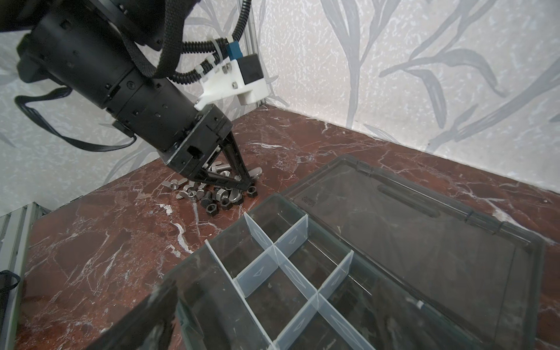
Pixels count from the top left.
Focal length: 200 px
[request] Identify whether the translucent divider at x=296, y=235 is left or right of the gripper in the image.
a) right
b) left
[reply] a) right
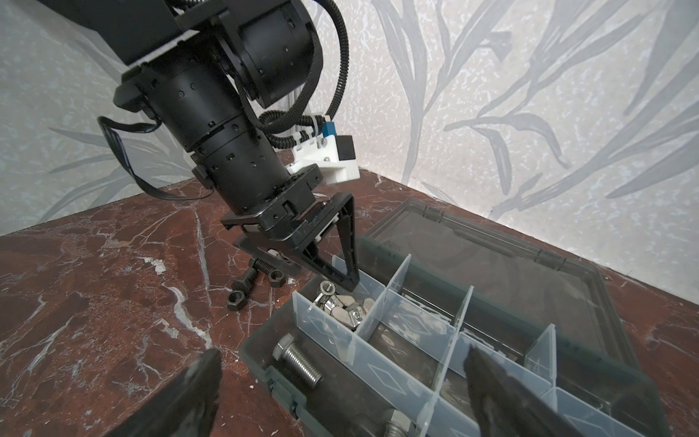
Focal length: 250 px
[request] Identify whether the black nut at x=277, y=281 is left or right of the gripper in the image.
a) left
b) right
[reply] a) left
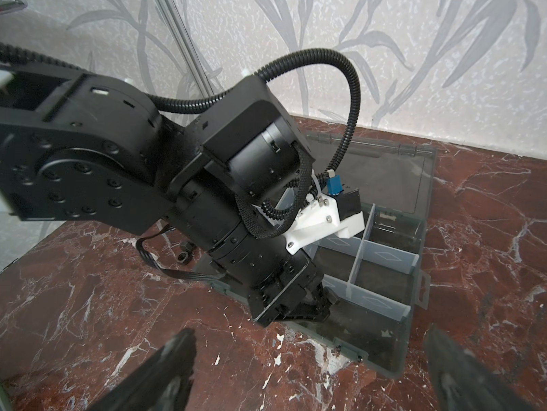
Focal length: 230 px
[request] Identify whether the black screw at x=80, y=166 is left or right of the gripper in the image.
a) left
b) right
[reply] a) left
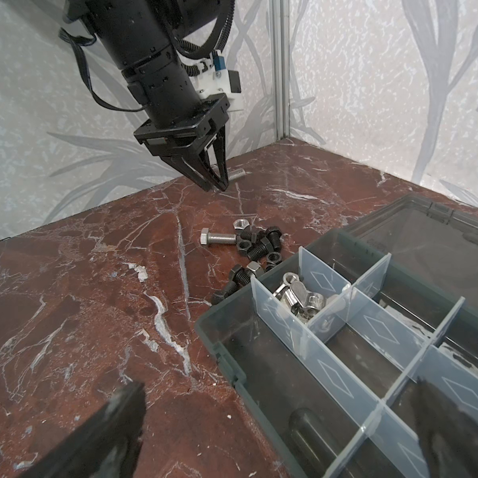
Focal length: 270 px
[request] Identify whether the silver nut at x=241, y=223 is left or right of the gripper in the image.
a) left
b) right
[reply] a) left
